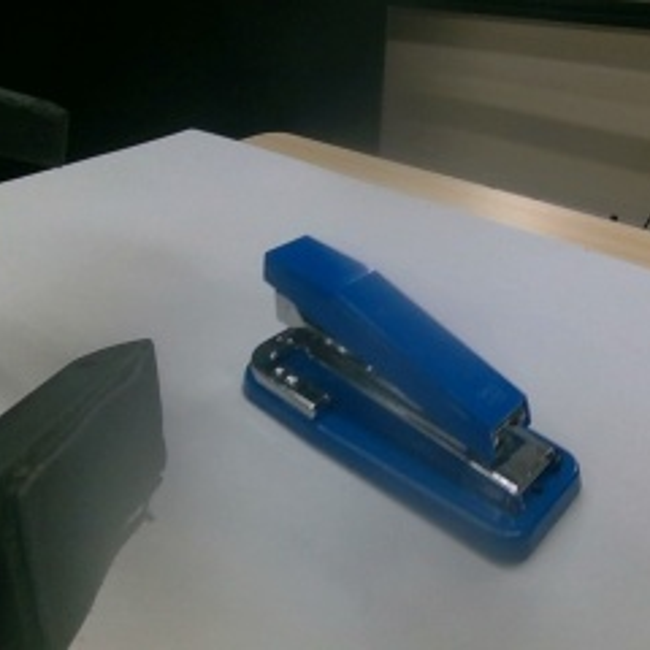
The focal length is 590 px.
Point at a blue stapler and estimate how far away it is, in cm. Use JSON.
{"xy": [366, 377], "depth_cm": 21.6}
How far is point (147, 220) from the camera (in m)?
0.39
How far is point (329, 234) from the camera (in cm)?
37.3
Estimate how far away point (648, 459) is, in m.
0.21
